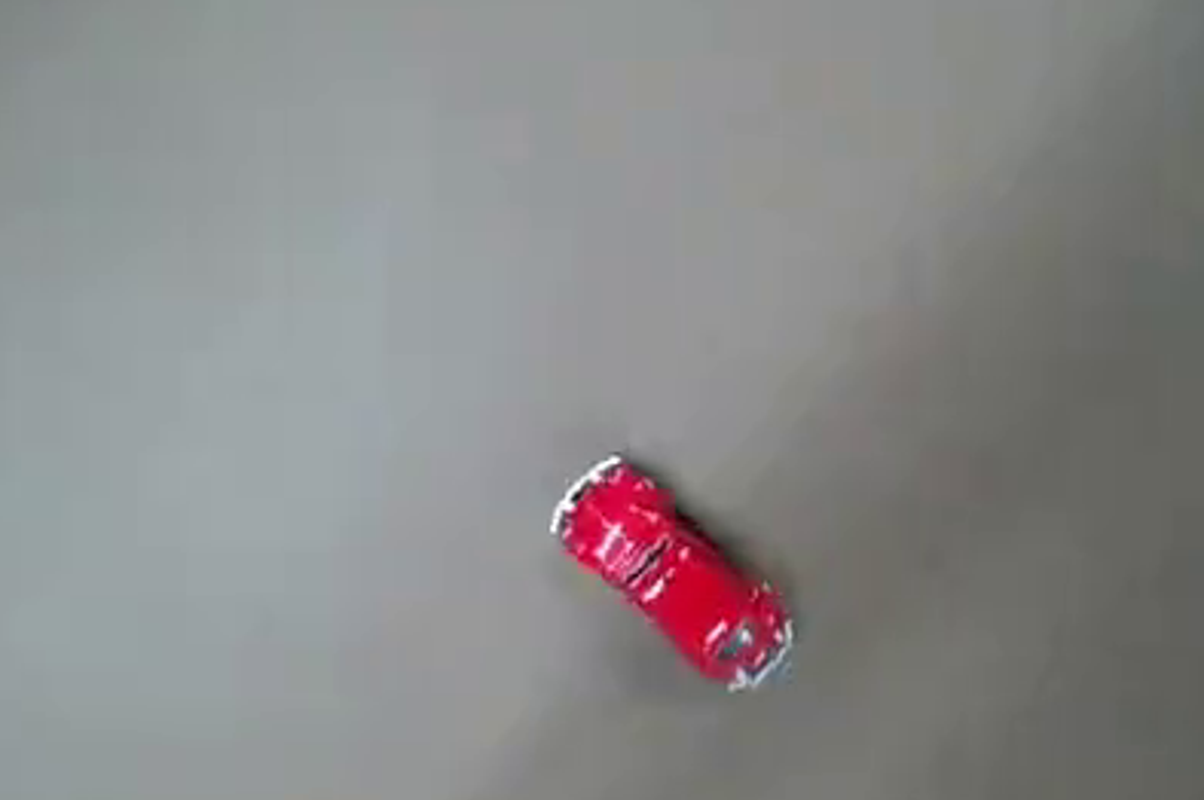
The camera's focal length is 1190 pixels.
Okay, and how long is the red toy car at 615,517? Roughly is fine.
12cm
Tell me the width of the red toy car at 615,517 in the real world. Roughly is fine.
4cm
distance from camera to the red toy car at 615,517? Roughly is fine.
50cm
